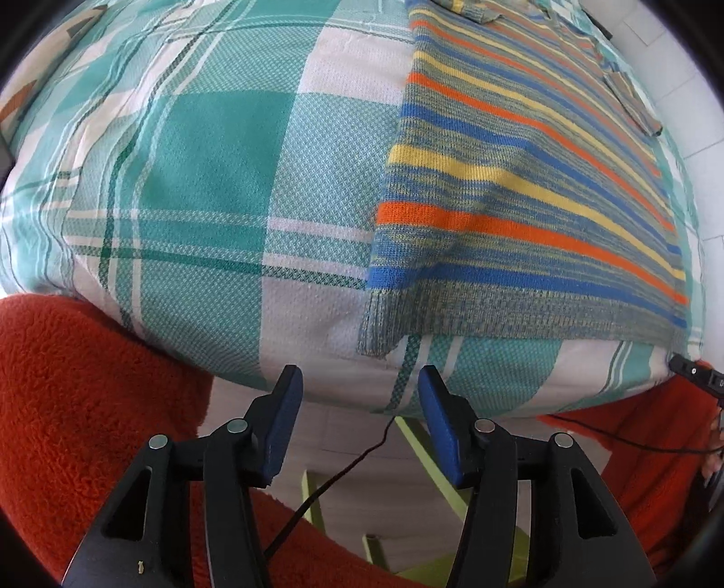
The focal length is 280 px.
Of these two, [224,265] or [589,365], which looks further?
[589,365]

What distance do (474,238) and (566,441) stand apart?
0.088m

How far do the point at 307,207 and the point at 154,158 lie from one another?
0.081m

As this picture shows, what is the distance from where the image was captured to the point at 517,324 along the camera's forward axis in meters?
0.116

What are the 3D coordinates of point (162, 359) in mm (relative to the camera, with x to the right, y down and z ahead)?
(-108, 34, 124)

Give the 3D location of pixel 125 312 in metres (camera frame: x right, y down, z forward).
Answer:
(-0.115, 0.008, 0.103)

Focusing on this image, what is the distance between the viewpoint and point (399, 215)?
101 millimetres

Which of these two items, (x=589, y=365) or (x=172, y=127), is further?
(x=589, y=365)

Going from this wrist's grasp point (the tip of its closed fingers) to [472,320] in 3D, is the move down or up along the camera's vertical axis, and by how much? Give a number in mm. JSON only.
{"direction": "up", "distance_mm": 24}

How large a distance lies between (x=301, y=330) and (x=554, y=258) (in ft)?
0.415

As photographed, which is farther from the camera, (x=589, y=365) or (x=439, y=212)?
(x=589, y=365)

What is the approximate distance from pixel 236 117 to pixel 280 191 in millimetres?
47

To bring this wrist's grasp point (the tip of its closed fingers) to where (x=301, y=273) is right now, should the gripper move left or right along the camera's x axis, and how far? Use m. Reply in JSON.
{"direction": "left", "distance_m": 0.021}

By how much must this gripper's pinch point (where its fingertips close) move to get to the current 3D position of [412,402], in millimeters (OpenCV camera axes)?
(28, 19, 4)

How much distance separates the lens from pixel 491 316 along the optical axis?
11.6 centimetres

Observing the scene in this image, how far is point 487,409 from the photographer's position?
0.138 meters

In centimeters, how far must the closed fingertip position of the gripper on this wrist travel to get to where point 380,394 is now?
1.8

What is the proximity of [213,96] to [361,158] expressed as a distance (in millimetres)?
84

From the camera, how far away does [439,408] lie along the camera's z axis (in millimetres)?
88

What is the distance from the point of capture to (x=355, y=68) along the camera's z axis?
0.106 m

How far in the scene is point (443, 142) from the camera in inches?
4.17

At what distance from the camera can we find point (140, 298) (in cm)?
10.0

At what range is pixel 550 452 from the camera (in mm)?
58

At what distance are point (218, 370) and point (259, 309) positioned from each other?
0.049m

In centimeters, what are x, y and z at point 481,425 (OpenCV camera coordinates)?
(3.8, 4.0, 7.4)
